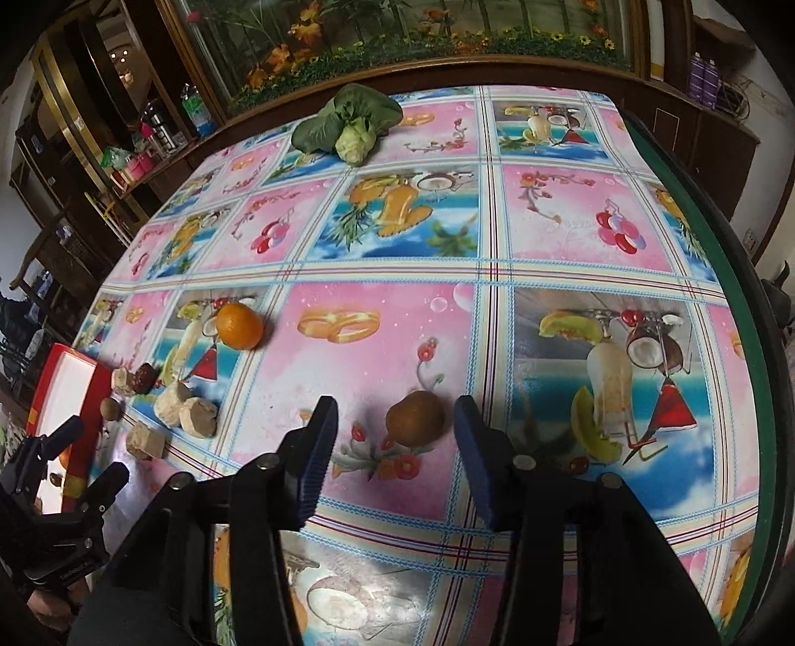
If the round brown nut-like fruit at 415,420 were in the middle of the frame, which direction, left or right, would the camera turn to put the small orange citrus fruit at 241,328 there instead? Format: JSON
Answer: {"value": "left"}
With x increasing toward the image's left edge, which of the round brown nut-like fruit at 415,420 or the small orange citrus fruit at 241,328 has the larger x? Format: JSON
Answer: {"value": "the small orange citrus fruit"}
